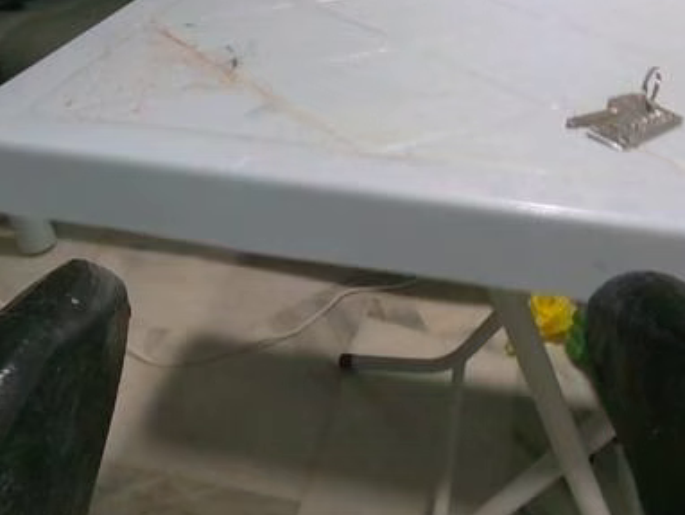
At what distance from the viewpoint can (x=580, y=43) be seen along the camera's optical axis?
1.394 ft

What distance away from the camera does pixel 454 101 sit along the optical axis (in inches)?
13.94

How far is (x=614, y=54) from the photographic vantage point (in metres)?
0.41

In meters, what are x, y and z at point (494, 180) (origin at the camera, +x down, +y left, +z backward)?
(-0.030, -0.058, -0.287)

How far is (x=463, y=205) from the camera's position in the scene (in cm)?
27.7

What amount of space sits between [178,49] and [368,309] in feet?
2.99

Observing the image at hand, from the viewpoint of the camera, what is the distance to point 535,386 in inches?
23.11

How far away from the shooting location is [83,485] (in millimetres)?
80

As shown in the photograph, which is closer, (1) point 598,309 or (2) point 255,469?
(1) point 598,309

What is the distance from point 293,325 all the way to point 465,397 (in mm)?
312

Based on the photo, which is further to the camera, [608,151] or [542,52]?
[542,52]

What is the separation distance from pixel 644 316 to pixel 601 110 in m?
0.28

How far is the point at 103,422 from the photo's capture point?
0.09 m

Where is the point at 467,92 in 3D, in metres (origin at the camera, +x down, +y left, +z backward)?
(-0.081, -0.061, -0.363)

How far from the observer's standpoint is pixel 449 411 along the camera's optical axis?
107.5 centimetres

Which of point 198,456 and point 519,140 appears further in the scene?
point 198,456

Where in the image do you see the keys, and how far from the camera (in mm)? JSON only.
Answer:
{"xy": [623, 117], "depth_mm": 339}

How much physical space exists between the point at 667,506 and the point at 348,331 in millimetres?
1158
